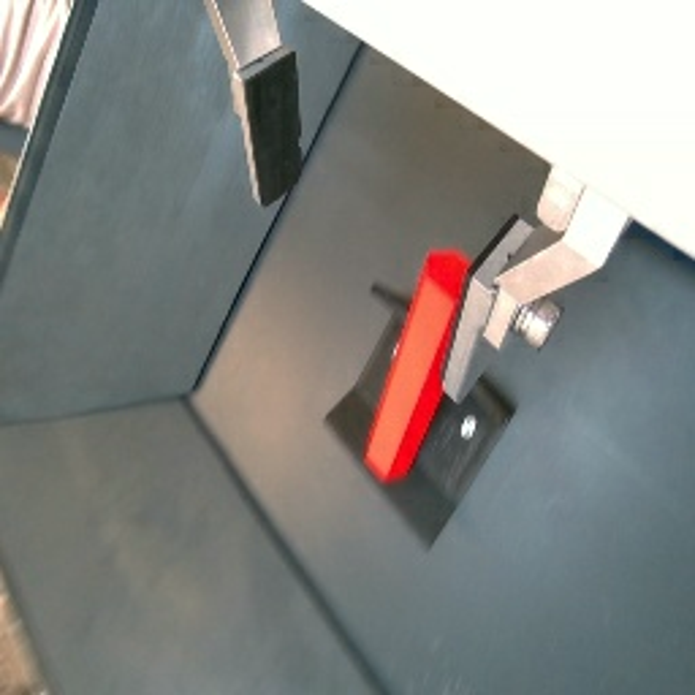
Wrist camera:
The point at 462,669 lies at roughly 353 millimetres from the camera.
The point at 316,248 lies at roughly 425 millimetres from the camera.
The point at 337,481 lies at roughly 408 millimetres from the camera.
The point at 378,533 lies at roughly 389 millimetres from the camera.
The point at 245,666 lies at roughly 376 millimetres from the camera.
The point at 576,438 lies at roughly 321 millimetres from the camera.
